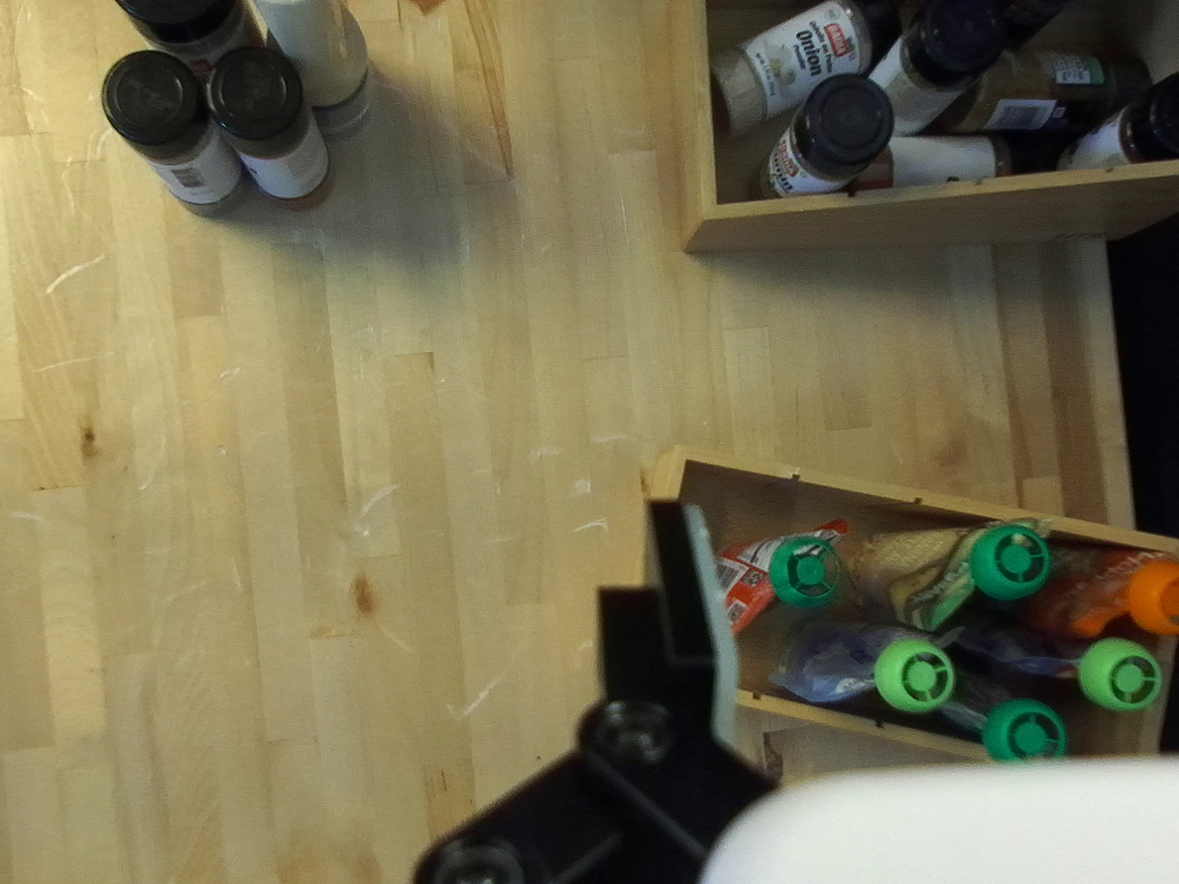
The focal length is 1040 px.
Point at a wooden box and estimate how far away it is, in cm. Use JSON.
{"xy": [1169, 184], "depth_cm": 52.2}
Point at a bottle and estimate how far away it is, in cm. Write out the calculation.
Position in the image: (151, 102)
Edges: (138, 153), (209, 116)
Apparent span = sqrt((209 - 138)^2 + (153 - 116)^2) = 80 px
Physical span ≈ 3.7 cm
Distance = focal length * physical span / apparent span = 1040 * 3.7 / 80 = 48.1 cm
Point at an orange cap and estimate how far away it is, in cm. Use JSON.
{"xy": [1169, 593], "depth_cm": 45.0}
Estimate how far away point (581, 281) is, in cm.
60.4
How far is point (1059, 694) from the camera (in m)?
0.594
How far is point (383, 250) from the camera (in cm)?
59.4
